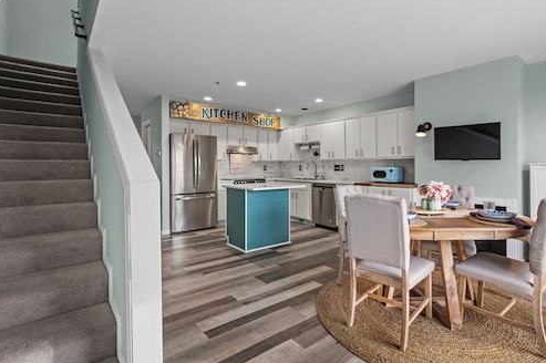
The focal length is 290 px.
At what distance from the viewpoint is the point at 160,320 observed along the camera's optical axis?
141cm

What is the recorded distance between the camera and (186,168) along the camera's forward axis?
5.69 meters

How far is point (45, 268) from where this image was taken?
1.99 m

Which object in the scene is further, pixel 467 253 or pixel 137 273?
pixel 467 253

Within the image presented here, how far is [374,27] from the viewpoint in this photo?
261 centimetres

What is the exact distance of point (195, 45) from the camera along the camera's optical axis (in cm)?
320

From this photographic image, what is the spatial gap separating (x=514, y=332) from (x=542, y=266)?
2.20ft

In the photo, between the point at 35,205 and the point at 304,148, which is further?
the point at 304,148

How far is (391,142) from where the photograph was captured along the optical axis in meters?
4.88

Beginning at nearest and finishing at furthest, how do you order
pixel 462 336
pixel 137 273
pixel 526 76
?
pixel 137 273 < pixel 462 336 < pixel 526 76

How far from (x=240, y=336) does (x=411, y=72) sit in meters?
3.80

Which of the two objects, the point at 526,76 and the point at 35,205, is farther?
the point at 526,76

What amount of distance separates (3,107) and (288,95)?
12.4 feet

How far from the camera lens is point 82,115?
3.58 m

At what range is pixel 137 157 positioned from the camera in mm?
1483

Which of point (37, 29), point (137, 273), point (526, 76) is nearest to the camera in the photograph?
point (137, 273)

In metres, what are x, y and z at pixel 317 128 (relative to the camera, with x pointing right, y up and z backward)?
(1.01, 1.19, -6.40)

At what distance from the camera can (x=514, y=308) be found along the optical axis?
8.00 feet

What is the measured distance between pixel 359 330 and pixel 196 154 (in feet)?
14.5

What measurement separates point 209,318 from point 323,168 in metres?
4.86

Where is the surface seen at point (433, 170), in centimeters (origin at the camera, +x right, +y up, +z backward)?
(236, 16, -408)

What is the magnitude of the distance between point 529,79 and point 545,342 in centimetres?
332

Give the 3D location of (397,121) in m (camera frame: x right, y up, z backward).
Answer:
(2.13, 1.04, -4.77)
